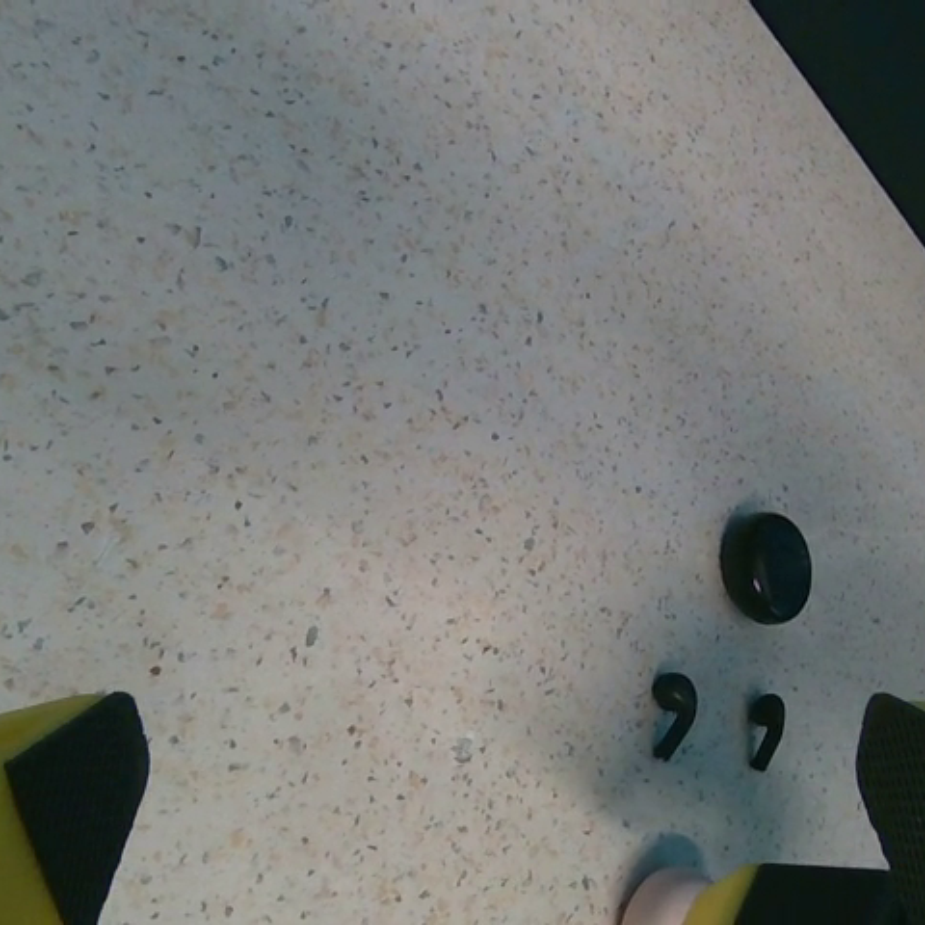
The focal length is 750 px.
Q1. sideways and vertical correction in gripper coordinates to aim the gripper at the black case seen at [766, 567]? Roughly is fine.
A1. right 11 cm / down 11 cm

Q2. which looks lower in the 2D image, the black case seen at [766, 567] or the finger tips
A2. the finger tips

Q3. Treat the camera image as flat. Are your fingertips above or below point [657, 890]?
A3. above

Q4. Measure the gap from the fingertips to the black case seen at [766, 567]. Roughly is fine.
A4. 25 cm

